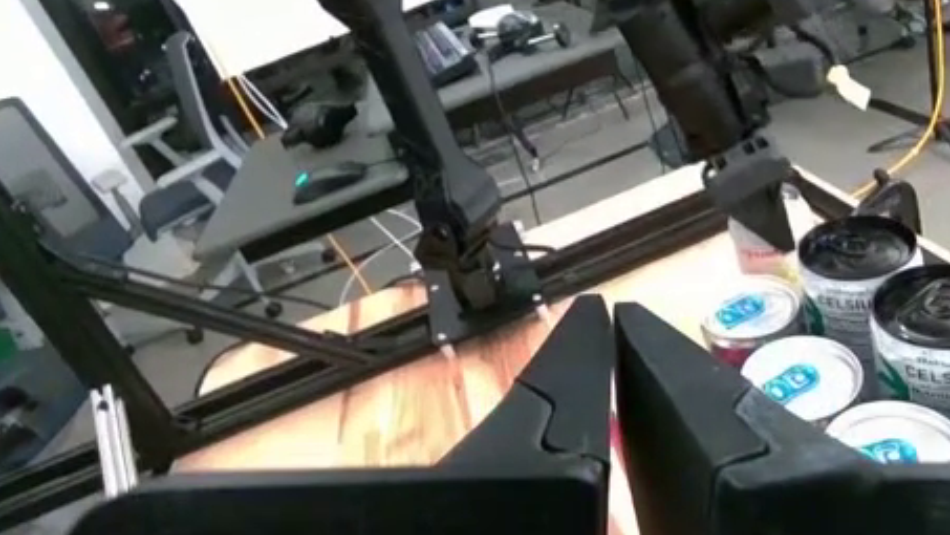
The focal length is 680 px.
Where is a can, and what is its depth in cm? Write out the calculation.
Pixel: (806, 372)
Opposite edges: (765, 344), (852, 402)
Size in the image = sqrt((852 - 765)^2 + (402 - 344)^2) = 105 px
Physical size: about 4.8 cm
Depth = focal length * physical size / size in the image = 680 * 4.8 / 105 = 31.1 cm
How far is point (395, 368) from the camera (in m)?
0.721
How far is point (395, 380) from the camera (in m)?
0.699
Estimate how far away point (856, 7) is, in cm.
328.6
